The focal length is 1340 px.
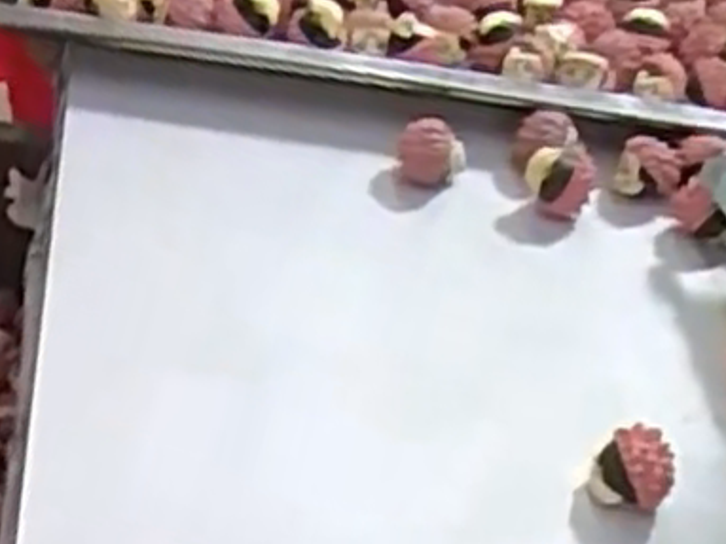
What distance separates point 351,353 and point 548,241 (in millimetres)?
77

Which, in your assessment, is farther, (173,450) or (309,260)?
(309,260)

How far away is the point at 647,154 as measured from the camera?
422mm

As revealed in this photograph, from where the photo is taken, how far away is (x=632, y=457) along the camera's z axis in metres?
0.326

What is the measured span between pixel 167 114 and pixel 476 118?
0.104 metres

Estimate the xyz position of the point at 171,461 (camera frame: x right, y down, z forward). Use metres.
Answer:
(-0.049, 0.048, 0.348)

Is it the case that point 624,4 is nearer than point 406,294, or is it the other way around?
point 406,294

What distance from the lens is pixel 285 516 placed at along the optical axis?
1.086 ft

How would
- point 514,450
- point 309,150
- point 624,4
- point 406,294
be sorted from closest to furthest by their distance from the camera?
point 514,450, point 406,294, point 309,150, point 624,4

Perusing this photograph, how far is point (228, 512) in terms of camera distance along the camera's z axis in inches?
13.18

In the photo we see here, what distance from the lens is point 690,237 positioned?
0.416 meters

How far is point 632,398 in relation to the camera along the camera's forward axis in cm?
35.3

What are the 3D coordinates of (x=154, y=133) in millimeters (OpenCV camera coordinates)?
(-69, -46, 448)

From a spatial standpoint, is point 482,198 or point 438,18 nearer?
point 482,198

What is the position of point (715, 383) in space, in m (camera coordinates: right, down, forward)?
(0.097, 0.031, 0.364)

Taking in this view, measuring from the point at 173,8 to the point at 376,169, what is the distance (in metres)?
0.102

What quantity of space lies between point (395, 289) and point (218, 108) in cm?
10.2

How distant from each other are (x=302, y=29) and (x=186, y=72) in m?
0.042

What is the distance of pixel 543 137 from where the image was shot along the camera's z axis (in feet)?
1.423

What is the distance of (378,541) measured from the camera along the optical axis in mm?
324

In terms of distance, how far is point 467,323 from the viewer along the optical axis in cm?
38.4

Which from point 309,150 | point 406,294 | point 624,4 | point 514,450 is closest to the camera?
point 514,450

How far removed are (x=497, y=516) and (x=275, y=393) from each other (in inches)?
2.95
